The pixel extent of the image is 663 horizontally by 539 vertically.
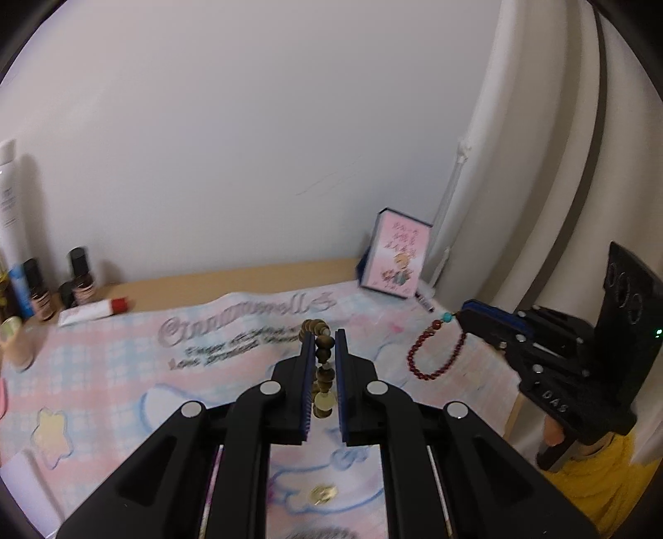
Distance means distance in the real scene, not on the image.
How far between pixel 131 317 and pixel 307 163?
1.192 ft

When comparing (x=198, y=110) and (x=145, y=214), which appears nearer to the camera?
(x=198, y=110)

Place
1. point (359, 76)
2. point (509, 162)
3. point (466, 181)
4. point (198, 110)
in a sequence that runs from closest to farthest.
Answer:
1. point (198, 110)
2. point (359, 76)
3. point (509, 162)
4. point (466, 181)

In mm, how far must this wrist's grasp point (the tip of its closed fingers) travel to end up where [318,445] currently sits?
152

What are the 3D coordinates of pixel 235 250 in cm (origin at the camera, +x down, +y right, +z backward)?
(-4.9, -15.9, -41.8)

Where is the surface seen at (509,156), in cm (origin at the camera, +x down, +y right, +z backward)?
(-32.5, 48.2, -49.1)

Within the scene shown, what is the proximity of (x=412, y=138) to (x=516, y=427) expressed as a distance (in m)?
0.63

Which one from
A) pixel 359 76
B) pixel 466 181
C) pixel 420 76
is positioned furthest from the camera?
pixel 466 181

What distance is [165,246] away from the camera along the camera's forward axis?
33.4 cm

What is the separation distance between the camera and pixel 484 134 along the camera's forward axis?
23.01 inches

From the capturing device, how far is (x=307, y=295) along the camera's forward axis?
16.53 inches

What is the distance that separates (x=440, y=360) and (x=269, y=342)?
27.5 centimetres

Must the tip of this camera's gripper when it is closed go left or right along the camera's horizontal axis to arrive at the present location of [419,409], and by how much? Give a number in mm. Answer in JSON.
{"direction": "right", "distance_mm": 28}

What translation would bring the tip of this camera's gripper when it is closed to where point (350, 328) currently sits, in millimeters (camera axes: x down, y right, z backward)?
(42, 36, -256)

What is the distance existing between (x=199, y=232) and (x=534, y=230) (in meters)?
0.70

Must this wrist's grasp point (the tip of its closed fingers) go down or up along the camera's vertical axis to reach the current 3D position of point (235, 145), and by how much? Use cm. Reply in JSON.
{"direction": "up", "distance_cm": 22.7}

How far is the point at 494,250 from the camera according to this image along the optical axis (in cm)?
59.5

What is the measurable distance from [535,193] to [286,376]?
0.74 m

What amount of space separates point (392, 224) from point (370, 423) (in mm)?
435

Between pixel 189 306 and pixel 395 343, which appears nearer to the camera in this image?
pixel 189 306

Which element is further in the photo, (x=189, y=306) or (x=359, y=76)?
(x=359, y=76)

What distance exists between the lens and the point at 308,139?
0.38 metres

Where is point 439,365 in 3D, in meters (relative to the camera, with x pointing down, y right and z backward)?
(0.140, 0.178, -0.364)

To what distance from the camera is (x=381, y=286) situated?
46.9 cm

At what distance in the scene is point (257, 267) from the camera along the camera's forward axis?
454 millimetres

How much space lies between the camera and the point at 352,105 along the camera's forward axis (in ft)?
1.24

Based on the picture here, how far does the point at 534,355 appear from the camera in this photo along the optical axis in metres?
0.11
